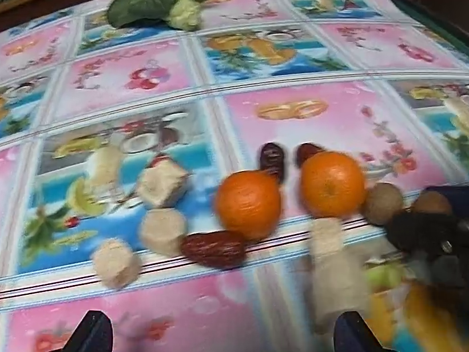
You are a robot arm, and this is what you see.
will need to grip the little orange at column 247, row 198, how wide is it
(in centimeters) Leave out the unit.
3.1

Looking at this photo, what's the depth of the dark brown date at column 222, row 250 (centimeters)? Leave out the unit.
15.6

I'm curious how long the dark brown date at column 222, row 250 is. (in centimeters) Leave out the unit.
2.9

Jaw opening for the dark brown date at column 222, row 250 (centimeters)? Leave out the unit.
1.6

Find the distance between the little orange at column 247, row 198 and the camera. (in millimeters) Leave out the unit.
156

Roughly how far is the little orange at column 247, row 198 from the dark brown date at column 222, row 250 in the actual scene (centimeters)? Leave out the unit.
2.5

